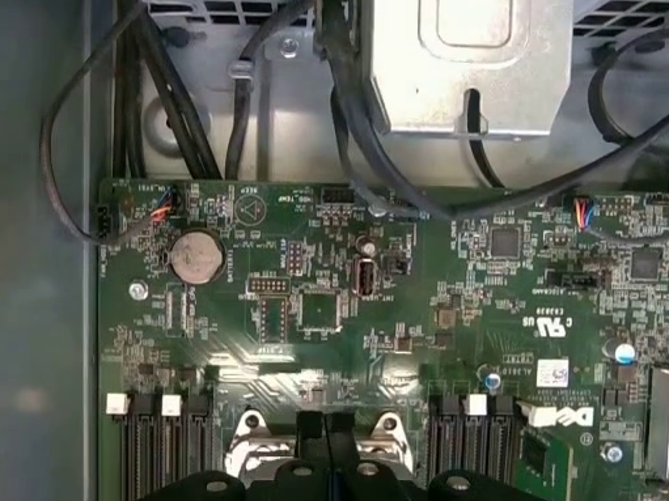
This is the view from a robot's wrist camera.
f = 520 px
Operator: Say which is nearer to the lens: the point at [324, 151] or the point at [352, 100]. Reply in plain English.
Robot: Between the point at [324, 151] and the point at [352, 100], the one more in the foreground is the point at [352, 100].
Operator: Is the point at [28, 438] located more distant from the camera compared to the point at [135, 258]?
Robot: No
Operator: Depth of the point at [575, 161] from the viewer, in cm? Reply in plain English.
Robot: The distance from the camera to the point at [575, 161] comes out to 22.7 centimeters.
